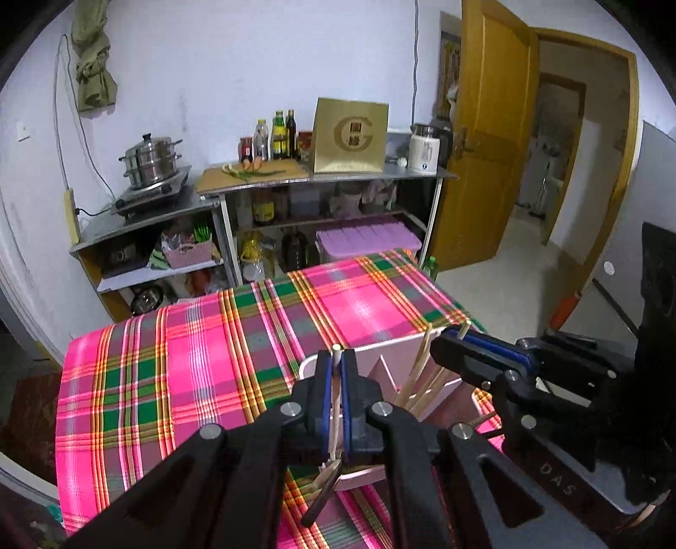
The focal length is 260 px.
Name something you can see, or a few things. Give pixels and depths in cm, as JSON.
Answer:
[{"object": "pink divided organizer", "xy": [382, 349], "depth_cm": 21.8}]

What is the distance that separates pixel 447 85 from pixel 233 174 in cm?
134.4

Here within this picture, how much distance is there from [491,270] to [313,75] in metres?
1.795

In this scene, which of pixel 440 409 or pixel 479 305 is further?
pixel 479 305

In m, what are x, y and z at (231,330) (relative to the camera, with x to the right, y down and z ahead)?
(-0.164, 0.065, 0.390)

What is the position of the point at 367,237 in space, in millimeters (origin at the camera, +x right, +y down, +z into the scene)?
(178, -282, 1360)

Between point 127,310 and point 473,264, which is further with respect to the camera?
point 473,264

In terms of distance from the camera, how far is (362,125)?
85.0 centimetres

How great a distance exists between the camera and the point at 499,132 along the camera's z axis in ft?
3.638

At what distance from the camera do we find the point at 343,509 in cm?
20.6

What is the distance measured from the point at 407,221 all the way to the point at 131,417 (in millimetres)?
1576

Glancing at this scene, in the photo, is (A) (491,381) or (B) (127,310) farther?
(B) (127,310)

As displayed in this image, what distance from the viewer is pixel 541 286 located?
5.377ft

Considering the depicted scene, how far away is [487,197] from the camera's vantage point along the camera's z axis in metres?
1.408

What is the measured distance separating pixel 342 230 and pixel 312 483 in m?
1.291

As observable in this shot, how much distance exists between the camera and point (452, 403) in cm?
22.3

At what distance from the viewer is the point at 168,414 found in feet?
0.888

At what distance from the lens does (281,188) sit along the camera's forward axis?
124.1 centimetres
